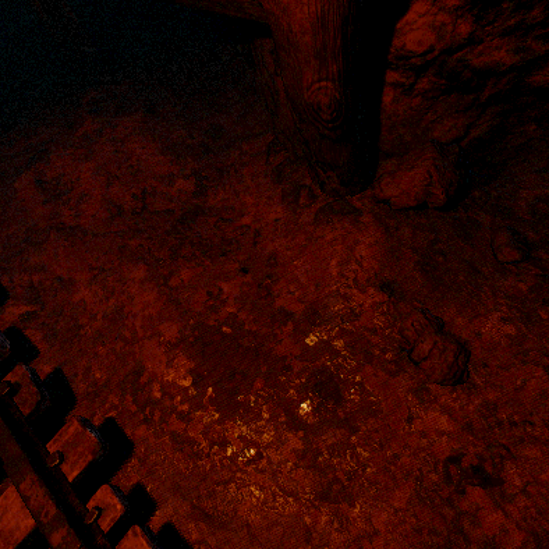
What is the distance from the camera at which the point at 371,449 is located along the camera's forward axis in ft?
5.71

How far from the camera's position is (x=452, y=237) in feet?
6.59

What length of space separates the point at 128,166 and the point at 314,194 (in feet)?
4.40

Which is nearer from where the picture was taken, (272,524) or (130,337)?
(272,524)

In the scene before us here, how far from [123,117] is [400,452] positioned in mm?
2641

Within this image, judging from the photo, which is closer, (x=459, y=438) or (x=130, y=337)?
(x=459, y=438)

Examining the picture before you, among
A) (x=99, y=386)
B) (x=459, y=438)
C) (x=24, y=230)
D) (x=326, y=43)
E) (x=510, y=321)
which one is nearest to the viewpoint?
(x=326, y=43)

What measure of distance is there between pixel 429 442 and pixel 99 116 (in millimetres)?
2847

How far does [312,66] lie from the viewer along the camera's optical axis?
1.51 m

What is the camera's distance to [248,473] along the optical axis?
5.85 feet

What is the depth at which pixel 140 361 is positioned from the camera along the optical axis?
216 centimetres

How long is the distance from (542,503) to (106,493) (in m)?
1.44

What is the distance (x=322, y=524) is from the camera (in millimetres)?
1674

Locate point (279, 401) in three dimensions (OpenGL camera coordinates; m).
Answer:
(0.01, -0.51, -1.88)

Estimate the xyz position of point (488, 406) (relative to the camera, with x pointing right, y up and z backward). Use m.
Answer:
(0.75, -0.46, -1.70)

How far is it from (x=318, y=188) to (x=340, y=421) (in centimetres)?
107

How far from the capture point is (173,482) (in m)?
1.84

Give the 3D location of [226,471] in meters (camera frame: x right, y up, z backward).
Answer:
(-0.19, -0.76, -1.82)

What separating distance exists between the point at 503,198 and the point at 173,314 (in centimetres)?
163

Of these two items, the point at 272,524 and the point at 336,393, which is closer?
the point at 272,524

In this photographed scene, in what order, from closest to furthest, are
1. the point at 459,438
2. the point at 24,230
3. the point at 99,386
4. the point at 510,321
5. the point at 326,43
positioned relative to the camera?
the point at 326,43 < the point at 459,438 < the point at 510,321 < the point at 99,386 < the point at 24,230

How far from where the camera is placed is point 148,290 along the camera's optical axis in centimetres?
231

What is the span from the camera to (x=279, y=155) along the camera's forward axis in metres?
2.45
